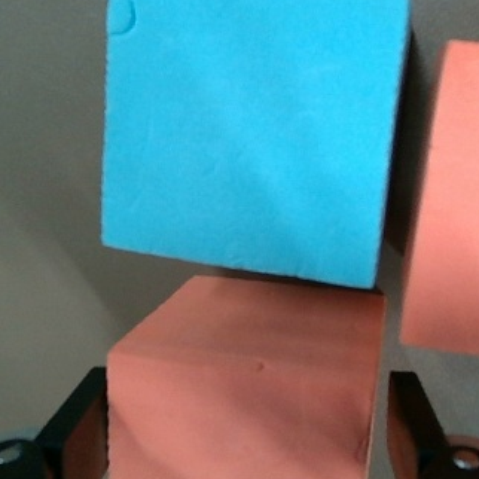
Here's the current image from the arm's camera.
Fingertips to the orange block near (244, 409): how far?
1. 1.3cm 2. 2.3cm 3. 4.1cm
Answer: 3
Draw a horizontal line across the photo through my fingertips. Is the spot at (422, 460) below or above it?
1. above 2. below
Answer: 2
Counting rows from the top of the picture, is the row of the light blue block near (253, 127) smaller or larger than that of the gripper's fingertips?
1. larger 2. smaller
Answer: 2
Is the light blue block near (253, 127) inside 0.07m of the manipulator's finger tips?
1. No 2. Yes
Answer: 1
